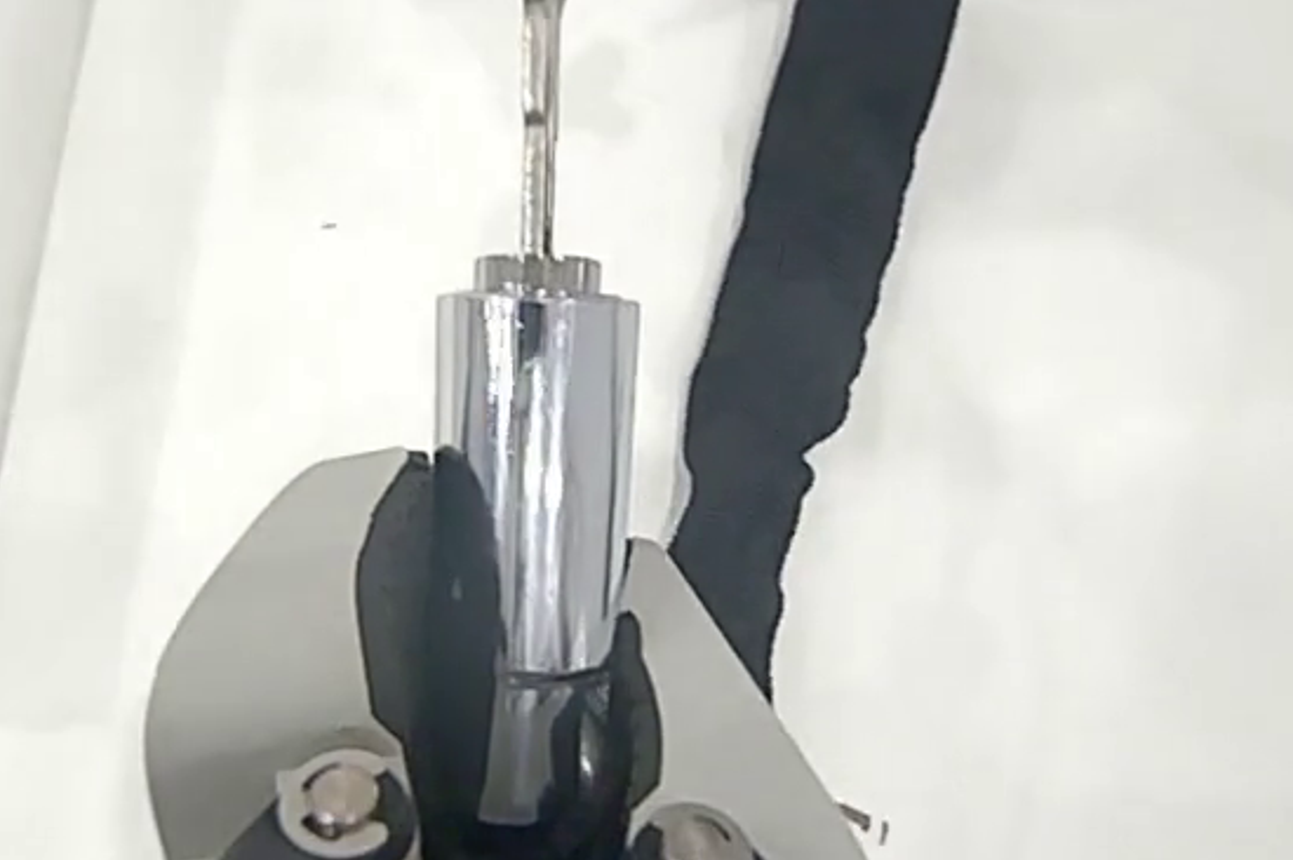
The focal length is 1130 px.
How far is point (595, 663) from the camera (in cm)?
11.7
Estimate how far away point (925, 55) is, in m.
0.26
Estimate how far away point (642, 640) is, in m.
0.12
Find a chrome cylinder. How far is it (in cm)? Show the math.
Pixel: (532, 351)
Edge pixels: (538, 259), (538, 814)
Apparent size = 814 − 259 = 555 px
True size ≈ 5.6 cm
Depth = focal length × true size / apparent size = 1130 × 5.6 / 555 = 11.4 cm
